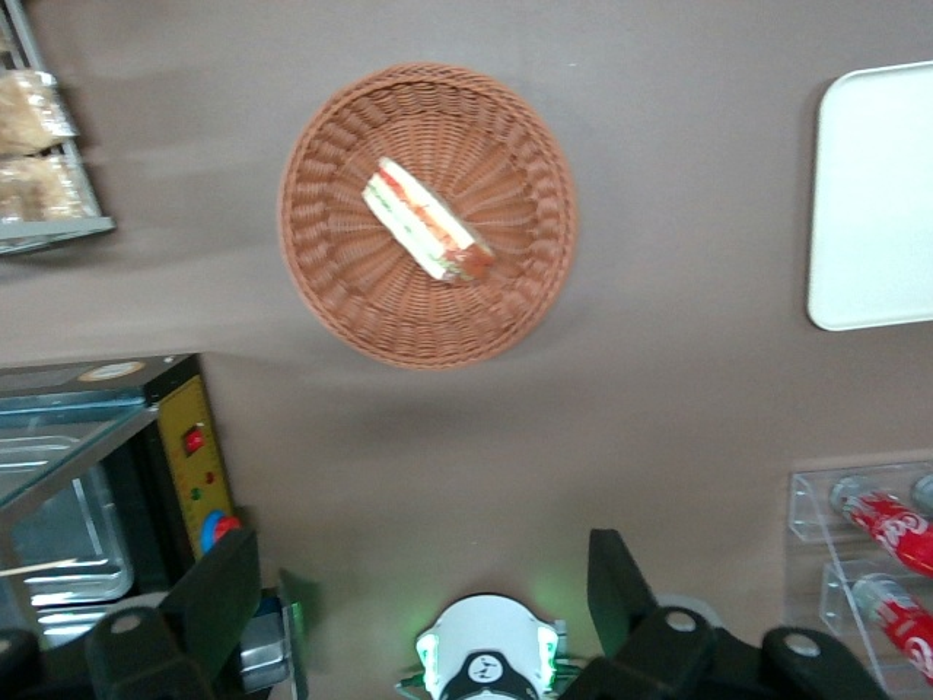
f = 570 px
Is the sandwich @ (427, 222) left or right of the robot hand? Left for the sandwich @ (427, 222).
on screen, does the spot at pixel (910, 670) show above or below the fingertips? In the picture, the spot at pixel (910, 670) is below the fingertips.
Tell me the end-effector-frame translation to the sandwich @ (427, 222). The gripper should go 2.4 cm left, 11.4 cm up and 37.1 cm forward.
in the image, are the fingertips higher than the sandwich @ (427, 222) No.
